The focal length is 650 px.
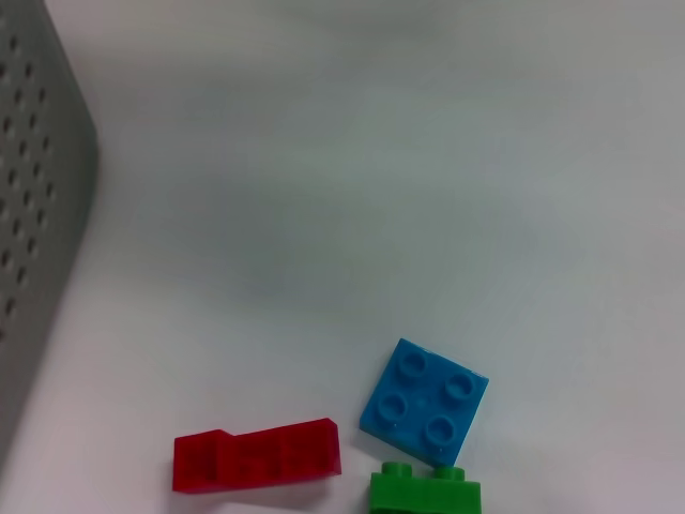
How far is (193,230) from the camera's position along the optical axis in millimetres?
245

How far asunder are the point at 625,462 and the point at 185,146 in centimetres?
19.5

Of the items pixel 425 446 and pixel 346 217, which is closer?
pixel 425 446

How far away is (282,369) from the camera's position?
0.717ft

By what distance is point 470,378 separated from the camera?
0.21 m

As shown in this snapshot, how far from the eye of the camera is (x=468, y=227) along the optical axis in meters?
0.25

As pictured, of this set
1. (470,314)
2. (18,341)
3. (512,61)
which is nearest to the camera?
(18,341)

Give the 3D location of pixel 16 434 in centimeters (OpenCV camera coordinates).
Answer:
(-9.8, 5.3, 20.2)

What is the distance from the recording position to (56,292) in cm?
21.7

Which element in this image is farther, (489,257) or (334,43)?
(334,43)

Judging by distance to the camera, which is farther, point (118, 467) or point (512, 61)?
point (512, 61)

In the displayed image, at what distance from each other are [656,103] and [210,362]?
21.1 centimetres

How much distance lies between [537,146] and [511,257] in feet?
0.18

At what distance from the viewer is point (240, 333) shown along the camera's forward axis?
0.737 feet

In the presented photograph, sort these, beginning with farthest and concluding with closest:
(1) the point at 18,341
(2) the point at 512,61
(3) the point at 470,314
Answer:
(2) the point at 512,61, (3) the point at 470,314, (1) the point at 18,341

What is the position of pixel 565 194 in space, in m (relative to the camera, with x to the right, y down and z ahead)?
(0.089, -0.026, 0.254)

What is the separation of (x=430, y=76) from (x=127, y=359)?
0.17m

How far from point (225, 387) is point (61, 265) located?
0.07 meters

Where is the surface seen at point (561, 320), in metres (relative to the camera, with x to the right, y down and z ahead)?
(0.078, 0.021, 0.228)

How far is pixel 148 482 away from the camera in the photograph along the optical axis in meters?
0.20

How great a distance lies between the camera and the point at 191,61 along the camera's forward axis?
0.944 feet

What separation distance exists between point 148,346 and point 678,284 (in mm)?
187

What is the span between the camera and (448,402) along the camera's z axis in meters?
0.20
